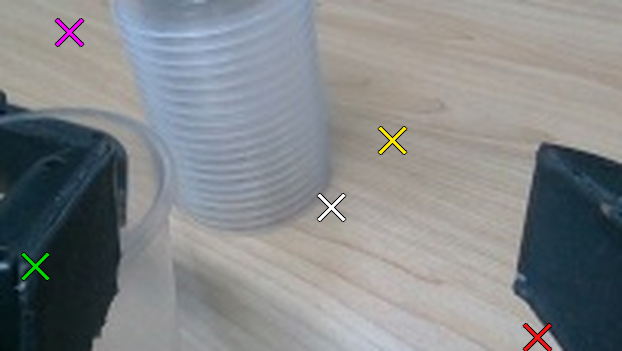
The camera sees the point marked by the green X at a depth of seventy millimetres.
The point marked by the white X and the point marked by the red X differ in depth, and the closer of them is the point marked by the red X.
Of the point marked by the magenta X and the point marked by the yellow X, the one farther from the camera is the point marked by the magenta X.
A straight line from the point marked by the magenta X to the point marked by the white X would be two hundred forty-two millimetres long.
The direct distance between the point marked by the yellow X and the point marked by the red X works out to one hundred thirteen millimetres.
